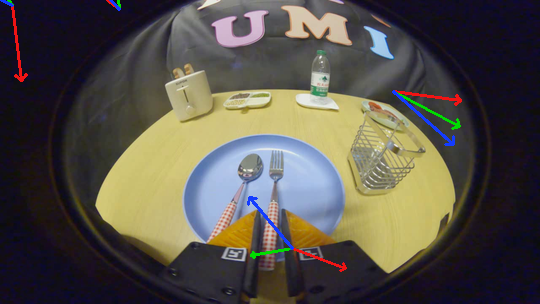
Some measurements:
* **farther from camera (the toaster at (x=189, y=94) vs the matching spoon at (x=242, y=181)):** toaster
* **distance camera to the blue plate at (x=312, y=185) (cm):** 19
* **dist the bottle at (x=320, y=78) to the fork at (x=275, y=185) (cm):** 39
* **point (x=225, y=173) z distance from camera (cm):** 21
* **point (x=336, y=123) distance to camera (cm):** 33
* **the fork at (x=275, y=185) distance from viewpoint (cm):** 18
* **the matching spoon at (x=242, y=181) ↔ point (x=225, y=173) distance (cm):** 4
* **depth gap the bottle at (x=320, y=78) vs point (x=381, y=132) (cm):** 23
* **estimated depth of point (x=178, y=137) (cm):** 32
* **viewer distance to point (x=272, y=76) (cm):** 59
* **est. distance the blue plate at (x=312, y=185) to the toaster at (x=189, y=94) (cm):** 42
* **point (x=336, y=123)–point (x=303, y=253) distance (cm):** 35
